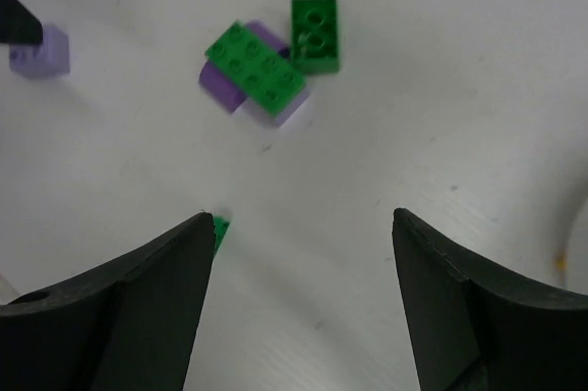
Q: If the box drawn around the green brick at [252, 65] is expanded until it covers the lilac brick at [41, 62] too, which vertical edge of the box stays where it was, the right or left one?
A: right
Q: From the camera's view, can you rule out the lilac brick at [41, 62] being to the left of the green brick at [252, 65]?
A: no
